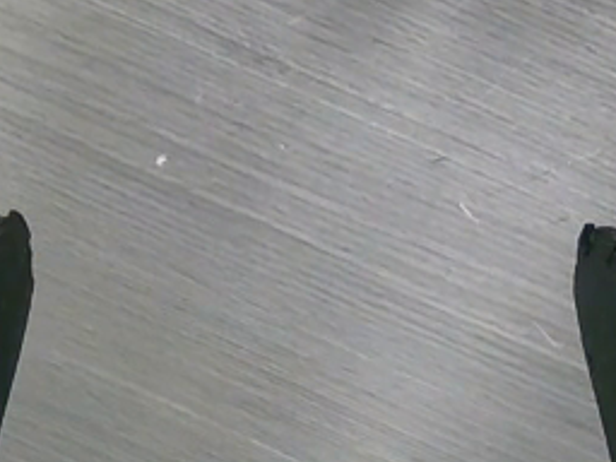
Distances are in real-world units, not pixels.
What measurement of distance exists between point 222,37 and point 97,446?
0.555 feet

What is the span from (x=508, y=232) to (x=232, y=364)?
106 millimetres

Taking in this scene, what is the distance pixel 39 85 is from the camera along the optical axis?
0.290m

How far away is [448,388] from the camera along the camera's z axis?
12.29 inches

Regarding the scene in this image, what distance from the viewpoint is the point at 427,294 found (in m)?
0.297

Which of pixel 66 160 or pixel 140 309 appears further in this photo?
pixel 140 309

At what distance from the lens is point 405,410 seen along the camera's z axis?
320mm

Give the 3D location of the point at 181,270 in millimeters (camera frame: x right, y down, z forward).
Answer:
(-41, 12, 312)

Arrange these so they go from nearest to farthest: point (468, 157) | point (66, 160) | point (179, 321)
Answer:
point (468, 157) < point (66, 160) < point (179, 321)

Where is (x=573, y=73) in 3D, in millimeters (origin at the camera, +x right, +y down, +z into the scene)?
(73, -43, 254)

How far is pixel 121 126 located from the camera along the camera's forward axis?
0.956 feet

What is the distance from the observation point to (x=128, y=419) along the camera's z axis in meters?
0.348

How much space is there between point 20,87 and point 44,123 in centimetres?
1.3

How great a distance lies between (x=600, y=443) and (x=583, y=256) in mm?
182

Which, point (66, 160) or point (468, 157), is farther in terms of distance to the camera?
point (66, 160)

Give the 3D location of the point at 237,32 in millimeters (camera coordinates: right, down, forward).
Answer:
(-21, -58, 269)

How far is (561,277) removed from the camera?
0.284 m

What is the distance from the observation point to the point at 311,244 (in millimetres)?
297

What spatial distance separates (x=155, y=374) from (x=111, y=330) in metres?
0.022

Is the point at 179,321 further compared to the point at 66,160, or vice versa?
the point at 179,321

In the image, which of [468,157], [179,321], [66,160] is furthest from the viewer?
[179,321]

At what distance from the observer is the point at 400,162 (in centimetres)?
27.8

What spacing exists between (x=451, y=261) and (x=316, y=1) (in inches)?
3.51
